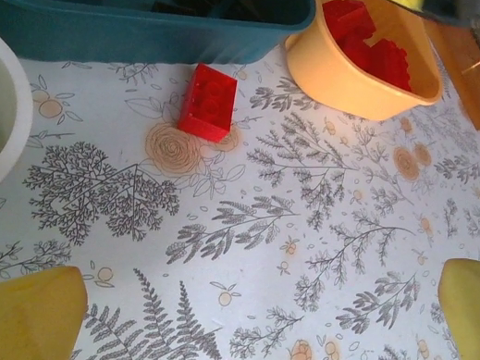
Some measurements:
the orange tray at pixel column 344, row 66 depth estimate	29 centimeters
L/R of the single red brick at pixel column 207, row 102 w.r.t. gripper	left
forward reach from fingertips to the single red brick at pixel column 207, row 102	17 centimeters
the orange tray at pixel column 344, row 66 left/right from fingers	right by 7 centimeters
